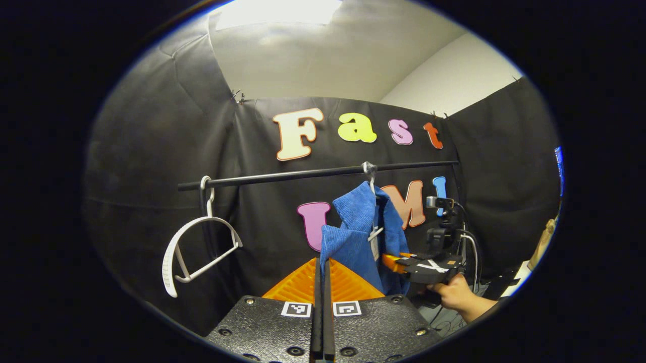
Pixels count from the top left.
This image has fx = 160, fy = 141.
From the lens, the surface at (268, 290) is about 53.5 cm away.
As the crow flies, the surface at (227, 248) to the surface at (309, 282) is 56.6 cm.
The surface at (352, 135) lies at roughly 80.5 cm from the camera.
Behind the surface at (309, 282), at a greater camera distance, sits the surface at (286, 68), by 123.7 cm.
